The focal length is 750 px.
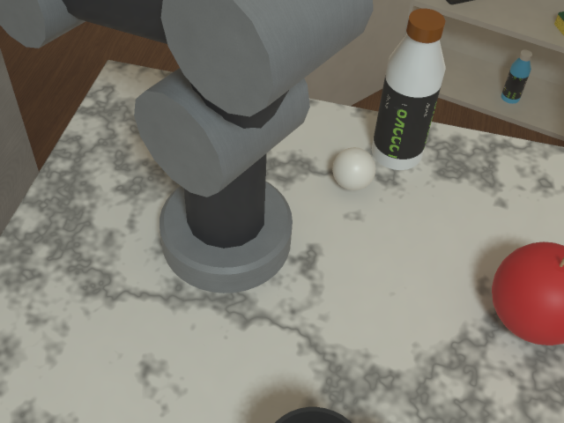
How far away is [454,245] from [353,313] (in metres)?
0.119

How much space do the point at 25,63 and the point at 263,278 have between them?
5.520ft

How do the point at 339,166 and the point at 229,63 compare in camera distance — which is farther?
the point at 339,166

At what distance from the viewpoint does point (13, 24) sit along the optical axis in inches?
21.19

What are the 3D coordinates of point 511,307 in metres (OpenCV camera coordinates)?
(0.175, 0.074, 0.570)

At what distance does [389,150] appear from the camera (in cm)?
70.5

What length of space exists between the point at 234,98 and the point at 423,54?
24.8cm

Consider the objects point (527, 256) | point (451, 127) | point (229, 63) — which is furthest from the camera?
point (451, 127)

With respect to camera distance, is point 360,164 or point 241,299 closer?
point 241,299

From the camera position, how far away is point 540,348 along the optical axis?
1.978 feet

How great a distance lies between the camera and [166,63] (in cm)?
210.6

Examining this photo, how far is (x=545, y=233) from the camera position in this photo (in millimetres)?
678

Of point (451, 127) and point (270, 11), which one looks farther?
point (451, 127)

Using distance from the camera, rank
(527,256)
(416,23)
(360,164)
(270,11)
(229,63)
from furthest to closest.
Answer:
1. (360,164)
2. (416,23)
3. (527,256)
4. (229,63)
5. (270,11)

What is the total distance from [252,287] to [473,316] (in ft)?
0.607

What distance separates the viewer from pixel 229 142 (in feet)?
1.611

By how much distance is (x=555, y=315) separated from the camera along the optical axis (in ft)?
1.816

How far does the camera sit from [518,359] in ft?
1.955

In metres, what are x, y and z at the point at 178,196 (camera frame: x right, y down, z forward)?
(-0.089, -0.013, 0.644)

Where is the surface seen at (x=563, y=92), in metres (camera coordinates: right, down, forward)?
(0.780, -0.328, 2.070)

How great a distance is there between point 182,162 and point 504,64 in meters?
1.792

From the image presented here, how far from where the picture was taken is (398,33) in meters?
1.943
